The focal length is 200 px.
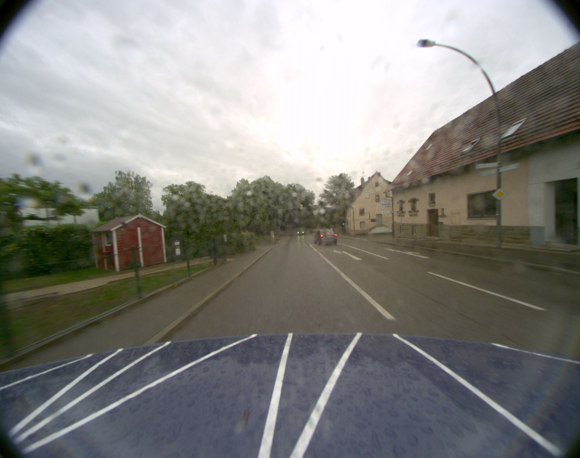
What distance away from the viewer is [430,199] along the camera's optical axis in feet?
53.1

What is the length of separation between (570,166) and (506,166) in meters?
2.42

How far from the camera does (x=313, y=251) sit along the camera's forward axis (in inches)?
581

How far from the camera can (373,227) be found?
36.5 m

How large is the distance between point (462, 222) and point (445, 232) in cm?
160

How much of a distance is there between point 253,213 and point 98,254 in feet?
91.6

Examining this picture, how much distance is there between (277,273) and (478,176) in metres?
13.0

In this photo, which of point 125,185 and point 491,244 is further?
point 125,185

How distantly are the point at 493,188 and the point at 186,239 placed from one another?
16654 millimetres

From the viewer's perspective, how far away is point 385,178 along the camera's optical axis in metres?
35.5

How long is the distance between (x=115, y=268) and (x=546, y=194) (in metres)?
18.1

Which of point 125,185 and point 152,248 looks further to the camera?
point 125,185

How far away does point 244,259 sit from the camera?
37.3ft

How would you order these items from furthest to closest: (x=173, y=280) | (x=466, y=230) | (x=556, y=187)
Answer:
1. (x=466, y=230)
2. (x=556, y=187)
3. (x=173, y=280)

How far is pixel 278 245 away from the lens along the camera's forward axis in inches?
849

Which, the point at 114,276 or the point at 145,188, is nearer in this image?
the point at 114,276

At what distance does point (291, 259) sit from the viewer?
11.0 meters

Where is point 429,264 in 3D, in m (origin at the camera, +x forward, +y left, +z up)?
(8.35, -5.67, -1.38)

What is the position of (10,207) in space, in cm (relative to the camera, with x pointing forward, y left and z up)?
(391, 539, 45)

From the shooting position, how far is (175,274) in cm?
762

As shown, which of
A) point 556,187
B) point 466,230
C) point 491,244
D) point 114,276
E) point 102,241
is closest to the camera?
point 114,276

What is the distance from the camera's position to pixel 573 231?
29.0 feet

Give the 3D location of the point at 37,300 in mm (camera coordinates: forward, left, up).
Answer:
(5415, 6737, -1847)
